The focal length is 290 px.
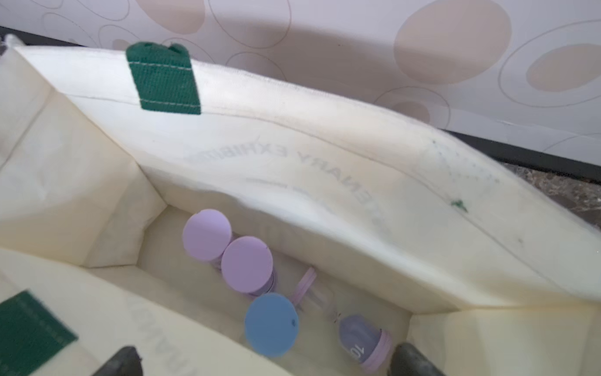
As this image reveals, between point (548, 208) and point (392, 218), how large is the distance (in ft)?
0.256

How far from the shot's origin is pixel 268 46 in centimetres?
38.4

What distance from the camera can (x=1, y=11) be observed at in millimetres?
442

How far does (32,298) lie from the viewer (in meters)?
0.139

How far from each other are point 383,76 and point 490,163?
27.1 centimetres

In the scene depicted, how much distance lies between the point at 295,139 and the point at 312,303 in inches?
7.97

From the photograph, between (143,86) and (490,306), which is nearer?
(143,86)

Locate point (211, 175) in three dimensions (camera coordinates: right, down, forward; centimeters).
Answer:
(-7.8, -1.0, 24.6)

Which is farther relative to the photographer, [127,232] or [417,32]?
[417,32]

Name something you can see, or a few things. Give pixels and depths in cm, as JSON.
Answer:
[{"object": "blue-capped hourglass", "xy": [271, 330], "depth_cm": 22.5}]

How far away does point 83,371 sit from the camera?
0.129 meters

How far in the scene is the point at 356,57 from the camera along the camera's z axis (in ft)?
1.205

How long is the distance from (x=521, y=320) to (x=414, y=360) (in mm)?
129

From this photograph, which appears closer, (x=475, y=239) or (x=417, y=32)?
(x=475, y=239)

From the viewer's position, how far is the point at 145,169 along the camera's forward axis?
27.9 cm

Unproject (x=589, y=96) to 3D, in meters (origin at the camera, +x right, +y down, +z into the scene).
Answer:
(0.295, -0.088, 0.344)

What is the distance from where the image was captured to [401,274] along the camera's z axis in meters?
0.254

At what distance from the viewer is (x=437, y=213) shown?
0.557 ft
